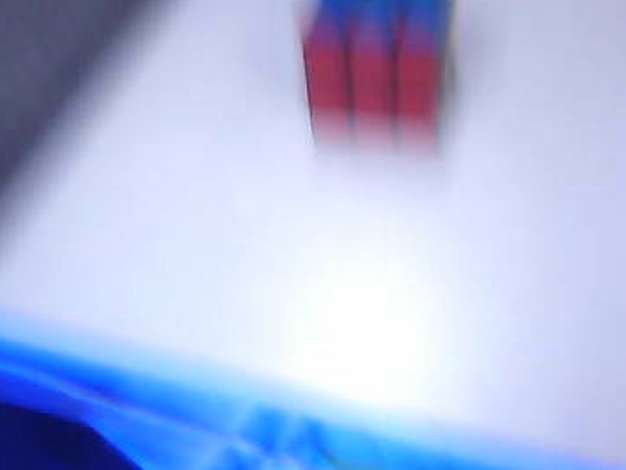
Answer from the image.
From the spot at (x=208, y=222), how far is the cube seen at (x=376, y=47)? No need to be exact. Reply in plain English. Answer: Measured in 3D, the distance from the spot at (x=208, y=222) to the cube seen at (x=376, y=47) is 10 cm.
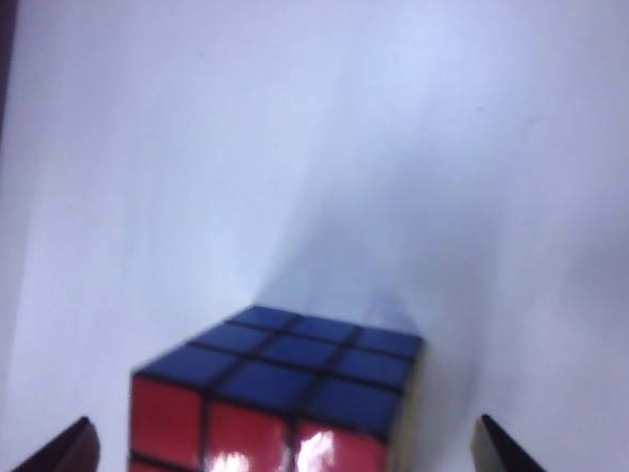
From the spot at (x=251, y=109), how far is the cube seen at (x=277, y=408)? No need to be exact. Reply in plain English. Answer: Measured in 3D, the distance from the spot at (x=251, y=109) to the cube seen at (x=277, y=408) is 10 cm.
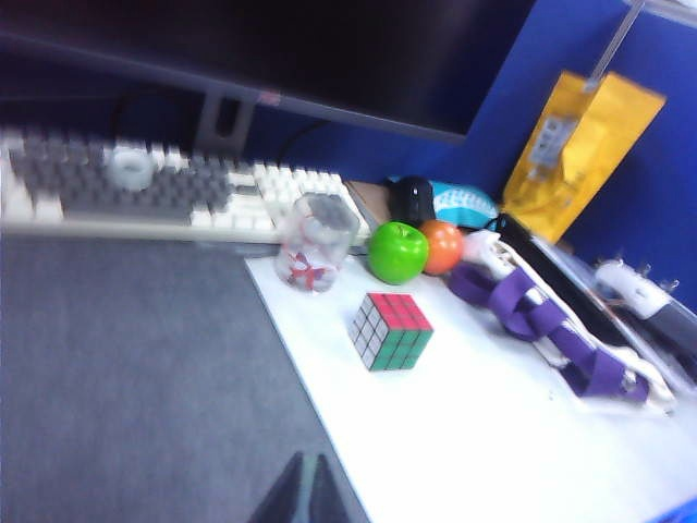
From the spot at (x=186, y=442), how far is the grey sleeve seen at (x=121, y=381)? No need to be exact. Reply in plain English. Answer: Measured in 3D, the distance from the spot at (x=186, y=442) to the grey sleeve seen at (x=121, y=381) is 7 cm.
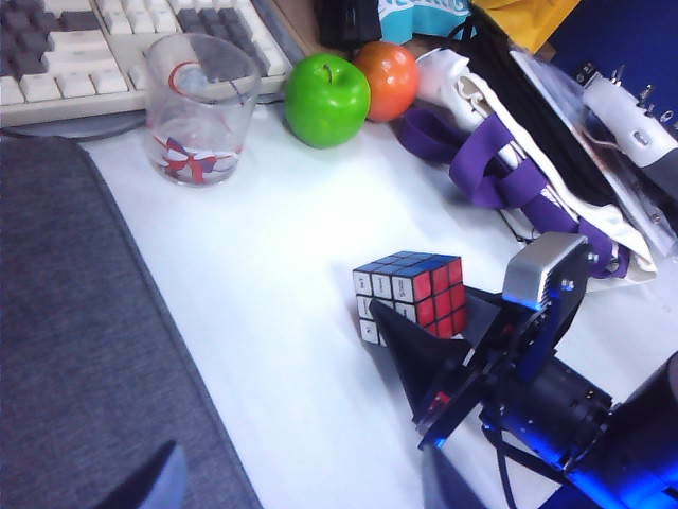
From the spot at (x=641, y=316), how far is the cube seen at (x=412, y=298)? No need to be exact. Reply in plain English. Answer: Measured in 3D, the distance from the spot at (x=641, y=316) to the cube seen at (x=412, y=298) is 33 cm.
